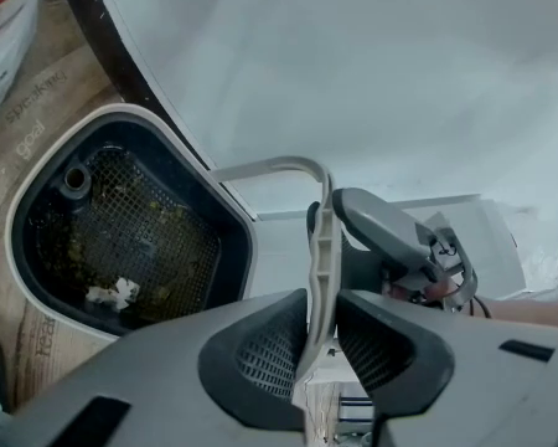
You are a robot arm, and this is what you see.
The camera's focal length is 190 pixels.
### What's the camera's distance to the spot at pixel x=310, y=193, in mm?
Approx. 460 millimetres

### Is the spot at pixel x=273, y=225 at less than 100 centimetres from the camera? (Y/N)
Y

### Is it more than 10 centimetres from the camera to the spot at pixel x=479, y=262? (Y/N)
Y

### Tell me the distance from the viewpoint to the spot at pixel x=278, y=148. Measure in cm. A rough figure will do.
Approx. 35 centimetres

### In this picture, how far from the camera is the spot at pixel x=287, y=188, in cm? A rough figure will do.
Approx. 45 centimetres

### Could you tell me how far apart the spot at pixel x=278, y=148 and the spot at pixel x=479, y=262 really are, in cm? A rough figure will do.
Approx. 55 centimetres

